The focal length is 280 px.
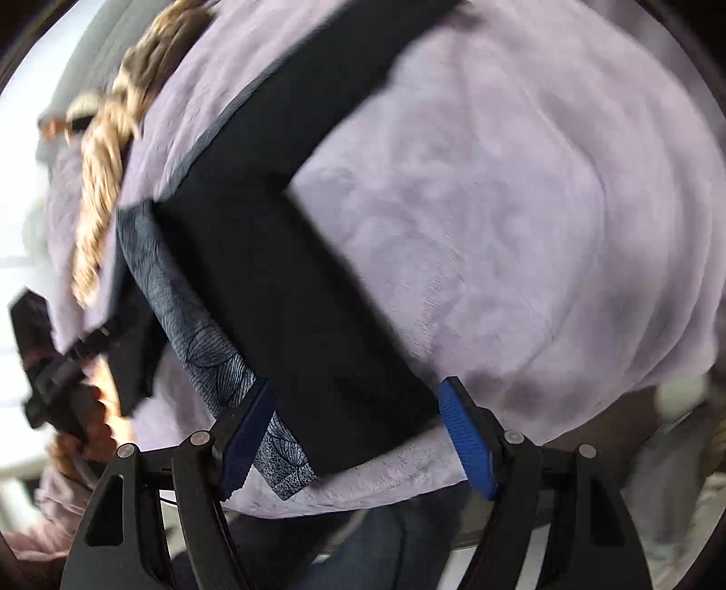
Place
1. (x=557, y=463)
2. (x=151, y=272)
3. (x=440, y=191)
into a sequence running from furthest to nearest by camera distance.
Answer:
(x=151, y=272) > (x=440, y=191) > (x=557, y=463)

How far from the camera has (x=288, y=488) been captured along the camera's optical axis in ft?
0.474

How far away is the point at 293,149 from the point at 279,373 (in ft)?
0.456

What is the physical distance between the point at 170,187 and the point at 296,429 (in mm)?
264

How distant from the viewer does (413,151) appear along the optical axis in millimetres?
125

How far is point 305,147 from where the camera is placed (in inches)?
5.99

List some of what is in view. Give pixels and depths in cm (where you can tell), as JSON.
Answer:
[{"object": "pants", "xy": [291, 282], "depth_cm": 14.8}, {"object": "patterned band", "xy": [204, 345]}]

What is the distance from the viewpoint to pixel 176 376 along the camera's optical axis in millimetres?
214

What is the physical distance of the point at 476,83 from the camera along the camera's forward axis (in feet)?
0.348

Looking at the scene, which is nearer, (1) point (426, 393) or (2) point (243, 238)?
(1) point (426, 393)

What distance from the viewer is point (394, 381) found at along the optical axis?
0.128m

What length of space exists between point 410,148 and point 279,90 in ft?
0.409

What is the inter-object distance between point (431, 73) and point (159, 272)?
0.216 meters

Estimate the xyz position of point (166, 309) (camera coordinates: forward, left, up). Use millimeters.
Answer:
(153, 126, -1)

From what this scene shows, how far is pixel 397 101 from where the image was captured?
126 millimetres

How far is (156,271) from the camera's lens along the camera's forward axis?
0.156 metres

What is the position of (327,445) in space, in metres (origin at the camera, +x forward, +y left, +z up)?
(0.138, 0.016, -0.076)

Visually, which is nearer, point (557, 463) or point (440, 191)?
point (557, 463)
